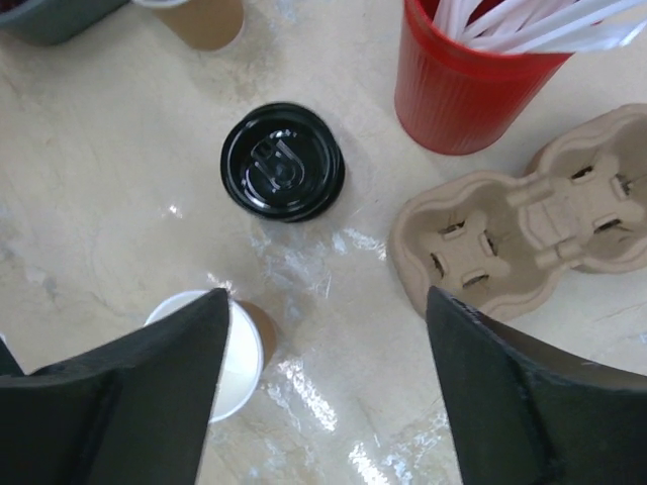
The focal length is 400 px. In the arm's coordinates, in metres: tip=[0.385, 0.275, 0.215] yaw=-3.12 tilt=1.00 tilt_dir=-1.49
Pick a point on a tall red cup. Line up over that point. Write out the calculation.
Tall red cup: pixel (461, 95)
Spot straight below the gripper: (352, 297)
Gap right in the image ≈ 0.073 m
Gap up in the image ≈ 0.122 m
Image right, in the arm's axes = (cos(yaw), sin(yaw)) = (cos(-3.12), sin(-3.12)) = (-1.000, -0.022)
Image up, in the arm's axes = (-sin(yaw), cos(yaw)) = (0.022, -1.000)
Move = gap right × image right + gap up × image up = 0.073 × (-1.000, -0.022) + 0.122 × (0.022, -1.000) = (-0.070, -0.124) m
New position = tip + move = (0.385, 0.275) + (-0.070, -0.124) = (0.315, 0.151) m
Distance to move = √((-0.070)² + (-0.124)²) = 0.142 m
Lined up before the move (within 0.02 m)? 0.142 ≥ 0.02, so no
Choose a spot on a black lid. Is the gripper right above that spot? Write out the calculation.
Black lid: pixel (281, 161)
Spot straight below the gripper: (352, 297)
Gap right in the image ≈ -0.055 m
Gap up in the image ≈ 0.108 m
Image right, in the arm's axes = (cos(yaw), sin(yaw)) = (cos(-3.12), sin(-3.12)) = (-1.000, -0.022)
Image up, in the arm's axes = (-sin(yaw), cos(yaw)) = (0.022, -1.000)
Move = gap right × image right + gap up × image up = -0.055 × (-1.000, -0.022) + 0.108 × (0.022, -1.000) = (0.057, -0.107) m
New position = tip + move = (0.385, 0.275) + (0.057, -0.107) = (0.442, 0.168) m
Distance to move = √(0.057² + (-0.107)²) = 0.121 m
Lined up (within 0.02 m)? 0.121 ≥ 0.02, so no
